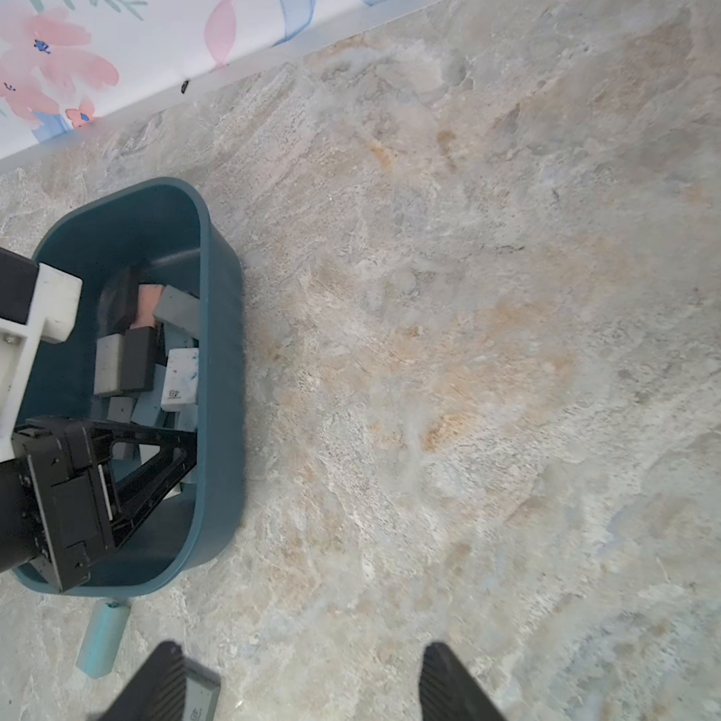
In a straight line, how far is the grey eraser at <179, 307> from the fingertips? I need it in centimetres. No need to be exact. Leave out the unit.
28

